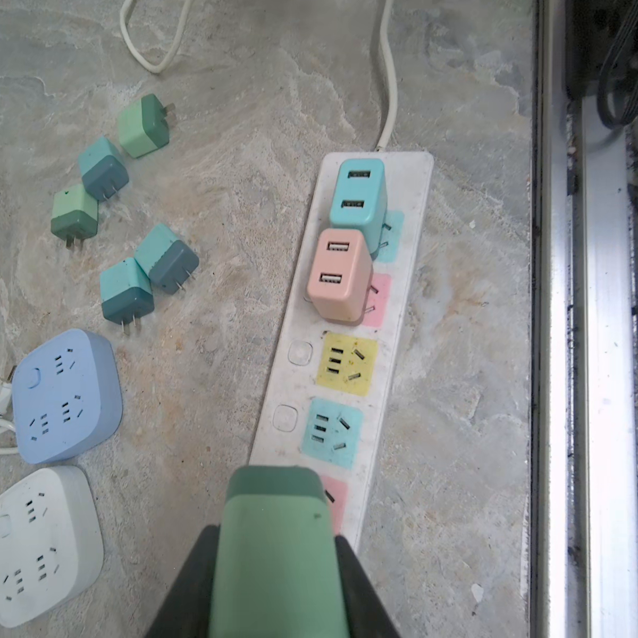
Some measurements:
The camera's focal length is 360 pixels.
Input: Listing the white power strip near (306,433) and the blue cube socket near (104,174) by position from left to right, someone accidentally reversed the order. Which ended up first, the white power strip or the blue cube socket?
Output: The white power strip.
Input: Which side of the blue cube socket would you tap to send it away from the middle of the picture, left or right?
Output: Right.
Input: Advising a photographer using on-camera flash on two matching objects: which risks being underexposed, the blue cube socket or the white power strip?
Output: The blue cube socket.
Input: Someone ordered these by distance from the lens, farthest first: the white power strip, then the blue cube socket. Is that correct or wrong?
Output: Wrong.
